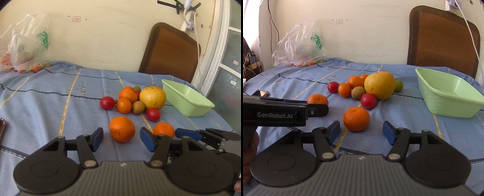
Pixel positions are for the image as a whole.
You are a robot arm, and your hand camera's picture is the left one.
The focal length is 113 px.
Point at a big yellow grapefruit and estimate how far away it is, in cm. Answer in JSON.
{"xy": [152, 97], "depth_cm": 23.0}
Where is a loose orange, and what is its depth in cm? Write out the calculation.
Pixel: (122, 129)
Edge pixels: (118, 116), (126, 142)
Apparent span = √((126 − 118)² + (142 − 116)²) = 27 px
Real span ≈ 3.7 cm
Depth = focal length × real span / apparent span = 113 × 3.7 / 27 = 15.5 cm
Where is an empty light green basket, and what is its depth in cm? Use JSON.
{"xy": [187, 99], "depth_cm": 25.4}
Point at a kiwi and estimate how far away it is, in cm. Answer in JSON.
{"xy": [138, 107], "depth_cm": 22.7}
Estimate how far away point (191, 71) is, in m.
0.579
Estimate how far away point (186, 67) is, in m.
0.552
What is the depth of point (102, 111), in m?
0.213
